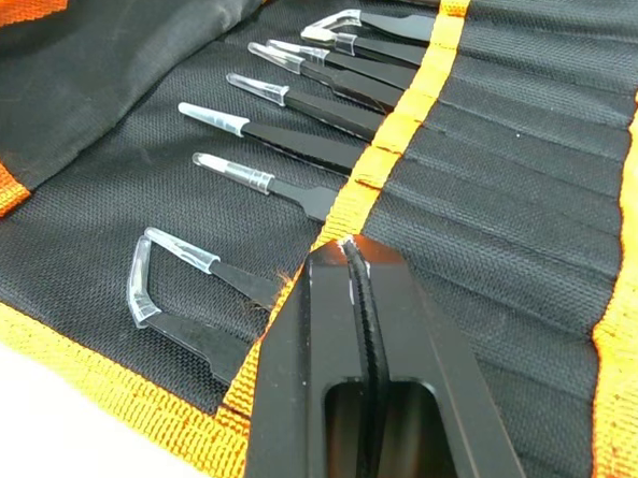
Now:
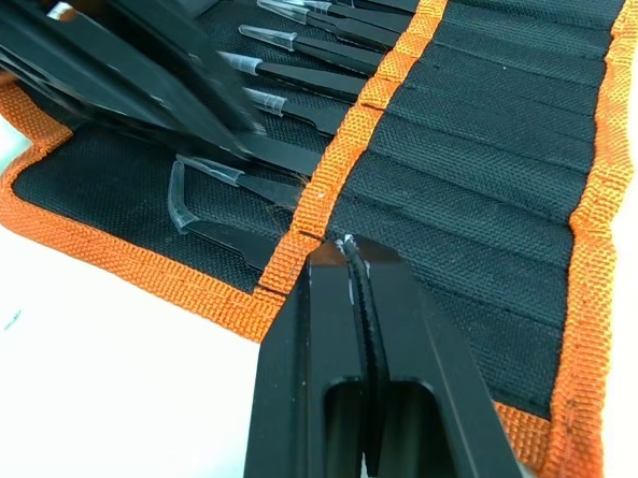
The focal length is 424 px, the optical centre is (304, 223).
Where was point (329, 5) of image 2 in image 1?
[327, 53]
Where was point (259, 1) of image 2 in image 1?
[251, 46]
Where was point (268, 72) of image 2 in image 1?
[254, 136]
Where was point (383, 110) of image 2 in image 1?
[380, 189]
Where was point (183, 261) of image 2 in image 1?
[137, 369]
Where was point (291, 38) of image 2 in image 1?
[282, 92]
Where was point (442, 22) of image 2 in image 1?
[450, 77]
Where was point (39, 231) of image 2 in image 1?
out of view
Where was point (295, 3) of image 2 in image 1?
[289, 50]
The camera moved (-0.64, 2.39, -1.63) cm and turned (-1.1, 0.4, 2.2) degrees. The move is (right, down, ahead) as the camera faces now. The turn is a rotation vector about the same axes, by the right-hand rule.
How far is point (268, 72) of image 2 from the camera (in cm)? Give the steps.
Same point in image 1: (254, 136)
Lens distortion: small
Corrected for the turn = (254, 136) rotated by (1.1, -0.4, -2.2) degrees = (247, 129)
Disparity in y = 129 − 72 = 57 px
Pixels from centre = 129 − 223 = -94 px
Depth = (focal length × move down − pixels from centre × move ahead) / disparity = (424 × 2.39 − (-94) × (-1.63)) / 57 = (1013.36 − 153.22) / 57 = 860.14 / 57 = 15.1 cm
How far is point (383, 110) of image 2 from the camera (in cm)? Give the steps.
Same point in image 1: (380, 189)
Lens distortion: small
Corrected for the turn = (380, 189) rotated by (1.1, -0.4, -2.2) degrees = (376, 178)
Disparity in y = 178 − 110 = 68 px
Pixels from centre = 178 − 223 = -45 px
Depth = (focal length × move down − pixels from centre × move ahead) / disparity = (424 × 2.39 − (-45) × (-1.63)) / 68 = (1013.36 − 73.35) / 68 = 940.01 / 68 = 13.8 cm
